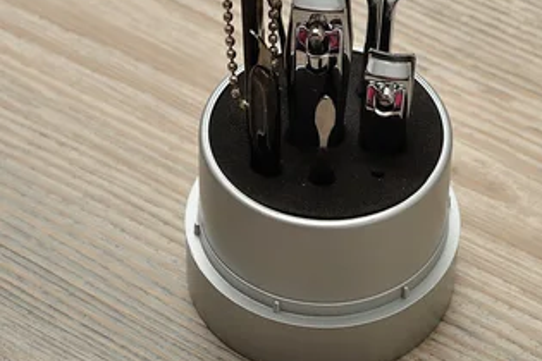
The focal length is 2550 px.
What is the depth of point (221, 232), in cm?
64.7
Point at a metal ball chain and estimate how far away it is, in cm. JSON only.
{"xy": [231, 24], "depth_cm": 64.3}
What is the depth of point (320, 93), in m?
0.629
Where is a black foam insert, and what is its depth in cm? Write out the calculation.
Location: (346, 160)
Edge pixels: (217, 164), (437, 159)
Size in the image = √((437 − 217)² + (164 − 159)²) = 220 px
Actual size ≈ 5.5 cm
Depth = focal length × actual size ÷ size in the image = 2550 × 5.5 ÷ 220 = 63.8 cm
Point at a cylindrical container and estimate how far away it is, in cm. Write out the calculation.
Location: (320, 267)
Edge pixels: (190, 267), (451, 270)
Size in the image = √((451 − 190)² + (270 − 267)²) = 261 px
Actual size ≈ 6.6 cm
Depth = focal length × actual size ÷ size in the image = 2550 × 6.6 ÷ 261 = 64.5 cm
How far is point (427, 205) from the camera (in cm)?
63.8
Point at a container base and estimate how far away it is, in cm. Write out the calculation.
Location: (317, 324)
Edge pixels: (197, 306), (441, 317)
Size in the image = √((441 − 197)² + (317 − 306)²) = 244 px
Actual size ≈ 6.3 cm
Depth = focal length × actual size ÷ size in the image = 2550 × 6.3 ÷ 244 = 65.8 cm
